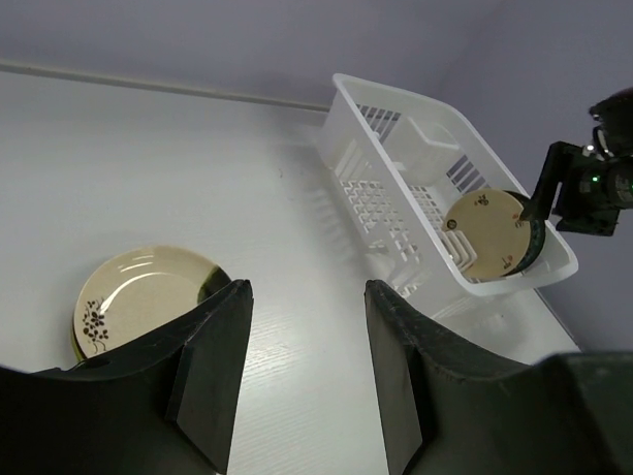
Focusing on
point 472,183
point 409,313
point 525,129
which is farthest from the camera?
point 525,129

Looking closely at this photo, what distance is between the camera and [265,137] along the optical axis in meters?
0.705

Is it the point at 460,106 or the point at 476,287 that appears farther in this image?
the point at 460,106

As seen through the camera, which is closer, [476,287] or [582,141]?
[476,287]

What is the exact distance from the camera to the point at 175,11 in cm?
61.1

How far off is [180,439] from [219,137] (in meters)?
0.620

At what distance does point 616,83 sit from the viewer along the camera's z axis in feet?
2.290

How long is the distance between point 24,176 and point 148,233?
0.147 m

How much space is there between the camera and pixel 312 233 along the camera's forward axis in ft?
1.989

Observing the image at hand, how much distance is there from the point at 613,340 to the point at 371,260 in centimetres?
50.8

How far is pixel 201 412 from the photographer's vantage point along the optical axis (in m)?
0.091

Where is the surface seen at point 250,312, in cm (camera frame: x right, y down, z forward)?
(-2.5, 2.8, 15.2)

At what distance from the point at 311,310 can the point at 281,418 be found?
14.3cm

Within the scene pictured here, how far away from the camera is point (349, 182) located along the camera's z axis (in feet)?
2.342

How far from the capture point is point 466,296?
46.0cm

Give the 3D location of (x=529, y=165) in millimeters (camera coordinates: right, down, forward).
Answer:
(445, -150, 834)

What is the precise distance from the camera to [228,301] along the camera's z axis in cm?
11.8
